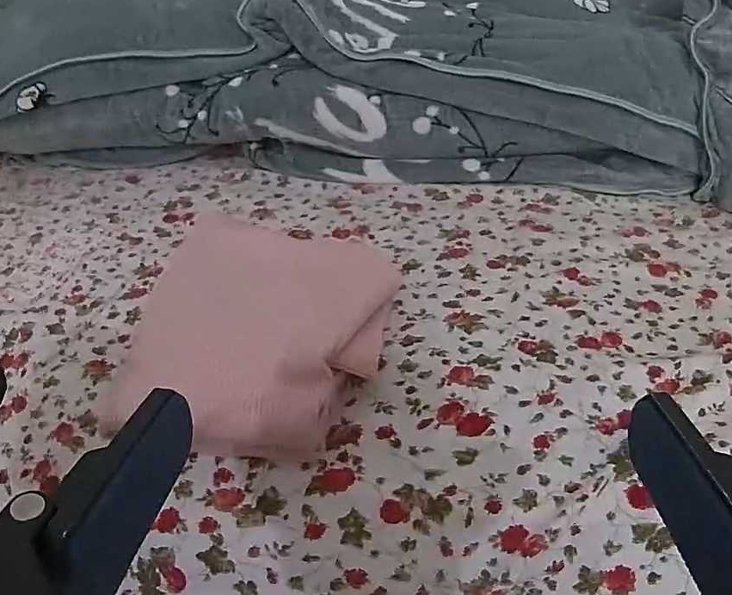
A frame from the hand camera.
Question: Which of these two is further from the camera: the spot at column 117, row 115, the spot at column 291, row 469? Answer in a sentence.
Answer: The spot at column 117, row 115 is deeper.

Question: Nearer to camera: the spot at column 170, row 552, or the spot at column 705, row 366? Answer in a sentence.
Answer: The spot at column 170, row 552 is the nearer one.

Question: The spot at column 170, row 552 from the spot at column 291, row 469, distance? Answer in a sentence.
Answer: They're about 10.6 cm apart.

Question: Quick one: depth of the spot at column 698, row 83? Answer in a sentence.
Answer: Its depth is about 52.8 cm.

